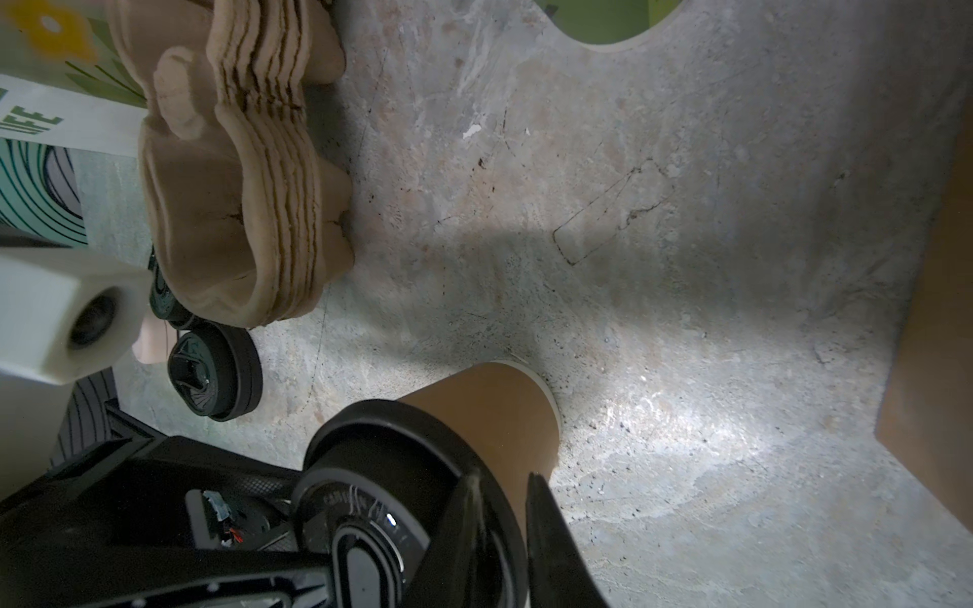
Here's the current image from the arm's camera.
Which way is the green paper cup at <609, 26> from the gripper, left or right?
To grasp the green paper cup at <609, 26>, the jaws have to slide right.
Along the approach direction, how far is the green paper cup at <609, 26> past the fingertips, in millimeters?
The forward distance from the fingertips along the tool axis to the green paper cup at <609, 26> is 92 millimeters.
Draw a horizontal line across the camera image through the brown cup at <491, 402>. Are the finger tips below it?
Yes.
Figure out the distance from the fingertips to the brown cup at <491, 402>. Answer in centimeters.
The straight-line distance between the gripper tips and the brown cup at <491, 402> is 4.8 centimeters.
